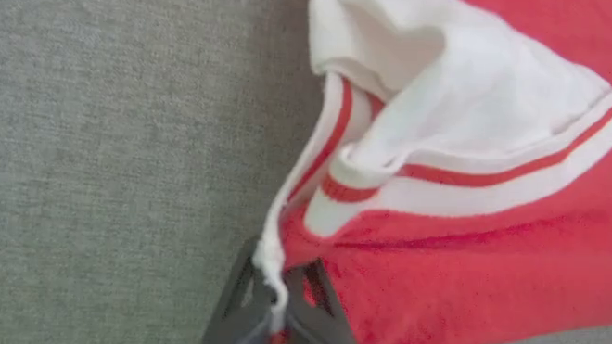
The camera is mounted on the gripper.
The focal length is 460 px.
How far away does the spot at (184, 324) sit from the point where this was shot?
Approximately 13.0 cm.
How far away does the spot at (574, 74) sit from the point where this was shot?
Approximately 19.7 cm.
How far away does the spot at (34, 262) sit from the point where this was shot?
Approximately 11.6 cm.
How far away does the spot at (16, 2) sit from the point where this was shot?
Approximately 12.6 cm.
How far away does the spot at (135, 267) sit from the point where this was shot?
Approximately 12.6 cm.
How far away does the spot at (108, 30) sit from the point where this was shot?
Approximately 13.5 cm.
